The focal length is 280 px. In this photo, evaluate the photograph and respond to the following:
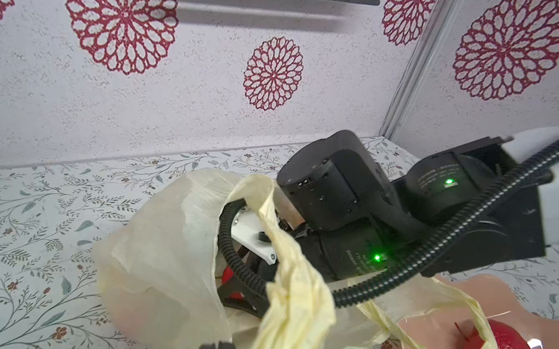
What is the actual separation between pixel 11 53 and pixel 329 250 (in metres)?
0.619

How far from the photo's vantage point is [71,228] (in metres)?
0.400

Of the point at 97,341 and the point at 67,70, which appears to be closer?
the point at 97,341

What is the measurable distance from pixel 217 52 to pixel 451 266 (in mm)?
588

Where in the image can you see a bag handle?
[286,341]

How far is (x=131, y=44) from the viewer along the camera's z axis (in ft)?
1.758

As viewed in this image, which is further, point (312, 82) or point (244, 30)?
point (312, 82)

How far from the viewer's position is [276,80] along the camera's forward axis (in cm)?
75.5

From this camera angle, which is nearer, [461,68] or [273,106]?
[273,106]

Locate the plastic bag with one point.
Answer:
(160,255)

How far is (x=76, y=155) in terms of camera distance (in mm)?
570

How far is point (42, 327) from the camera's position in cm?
27.3

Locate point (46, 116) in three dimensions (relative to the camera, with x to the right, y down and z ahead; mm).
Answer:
(-484, -116, 506)

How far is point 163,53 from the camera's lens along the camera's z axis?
576 millimetres

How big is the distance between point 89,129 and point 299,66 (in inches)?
21.09

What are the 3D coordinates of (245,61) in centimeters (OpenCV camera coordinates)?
(-8.8, -25.2, 68.4)

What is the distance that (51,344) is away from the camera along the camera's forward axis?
264 mm

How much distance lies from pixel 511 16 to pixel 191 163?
32.07 inches

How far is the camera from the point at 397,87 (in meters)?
1.014
